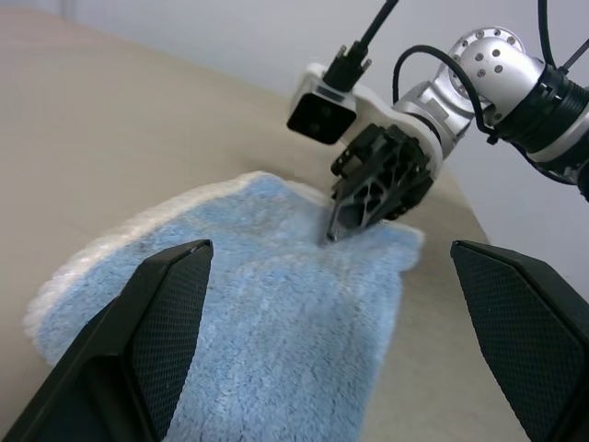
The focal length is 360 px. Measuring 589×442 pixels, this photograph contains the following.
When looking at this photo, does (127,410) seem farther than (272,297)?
No

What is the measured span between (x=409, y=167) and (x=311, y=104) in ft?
0.244

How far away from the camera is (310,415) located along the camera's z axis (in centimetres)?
14.1

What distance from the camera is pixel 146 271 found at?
0.076m

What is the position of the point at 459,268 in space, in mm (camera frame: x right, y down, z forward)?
(46, 13, 101)

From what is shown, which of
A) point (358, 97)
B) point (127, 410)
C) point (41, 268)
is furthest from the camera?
point (358, 97)

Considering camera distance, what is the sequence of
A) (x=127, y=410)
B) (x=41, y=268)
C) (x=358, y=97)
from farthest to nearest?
1. (x=358, y=97)
2. (x=41, y=268)
3. (x=127, y=410)

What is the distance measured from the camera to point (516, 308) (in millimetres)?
74

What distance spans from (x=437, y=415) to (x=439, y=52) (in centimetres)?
25.3

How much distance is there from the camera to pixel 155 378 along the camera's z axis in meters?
0.067

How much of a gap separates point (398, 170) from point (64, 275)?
190 millimetres

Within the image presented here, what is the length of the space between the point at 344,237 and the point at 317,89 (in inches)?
3.93

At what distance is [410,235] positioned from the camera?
295 millimetres

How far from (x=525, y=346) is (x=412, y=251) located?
0.702 ft

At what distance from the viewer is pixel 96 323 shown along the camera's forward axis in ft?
0.209

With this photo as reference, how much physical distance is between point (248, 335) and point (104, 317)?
0.100m

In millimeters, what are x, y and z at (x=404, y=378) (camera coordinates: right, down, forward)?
(54, 78, 178)

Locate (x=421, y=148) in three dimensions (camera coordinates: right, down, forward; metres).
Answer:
(0.082, -0.048, 0.235)

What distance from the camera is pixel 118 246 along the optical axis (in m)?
0.182

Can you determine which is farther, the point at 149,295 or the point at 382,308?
the point at 382,308

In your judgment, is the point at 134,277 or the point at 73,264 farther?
the point at 73,264

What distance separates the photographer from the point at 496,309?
0.082 meters

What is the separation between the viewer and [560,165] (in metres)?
0.277
